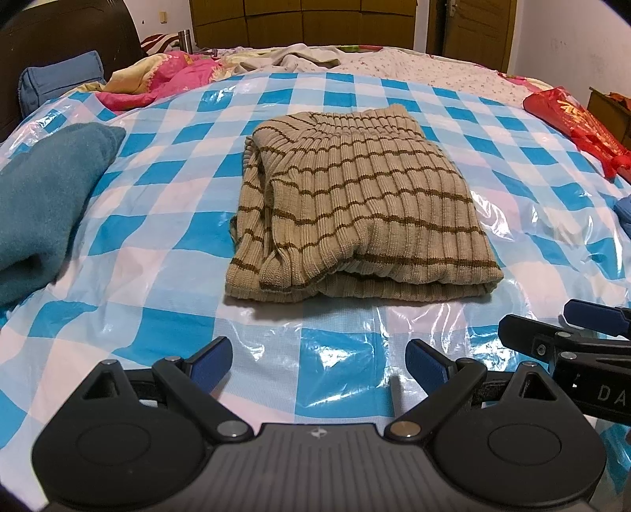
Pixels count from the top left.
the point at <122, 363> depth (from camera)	147 millimeters
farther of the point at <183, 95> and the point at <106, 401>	the point at <183, 95>
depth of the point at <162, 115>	410 millimeters
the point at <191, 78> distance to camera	605 millimeters
